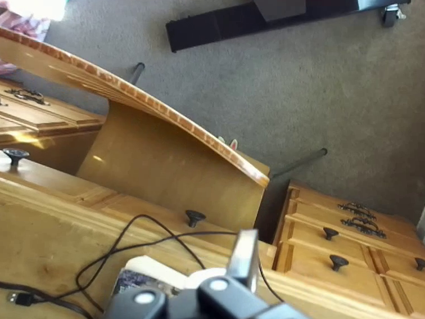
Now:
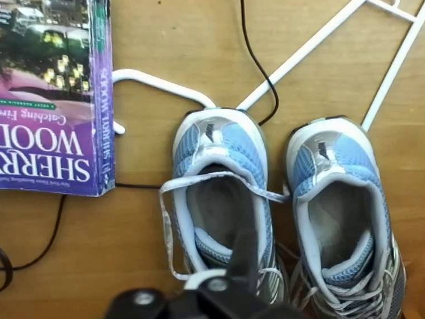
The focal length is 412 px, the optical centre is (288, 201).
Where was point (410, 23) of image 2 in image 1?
out of view
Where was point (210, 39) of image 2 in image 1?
out of view
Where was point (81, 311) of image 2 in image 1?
out of view
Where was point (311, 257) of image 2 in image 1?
out of view
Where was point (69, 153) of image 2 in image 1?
out of view
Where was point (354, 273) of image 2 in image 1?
out of view
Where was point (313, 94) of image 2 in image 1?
out of view
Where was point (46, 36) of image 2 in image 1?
hidden
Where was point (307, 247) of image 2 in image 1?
out of view
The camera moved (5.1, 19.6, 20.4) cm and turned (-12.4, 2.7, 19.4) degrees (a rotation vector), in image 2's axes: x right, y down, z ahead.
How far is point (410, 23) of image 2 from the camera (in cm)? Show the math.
Match in image 1: out of view, so can't triangulate
Depth by eye ~ 36.1 cm
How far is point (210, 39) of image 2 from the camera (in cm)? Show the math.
Match in image 1: out of view, so can't triangulate
Depth by eye ~ 34.9 cm
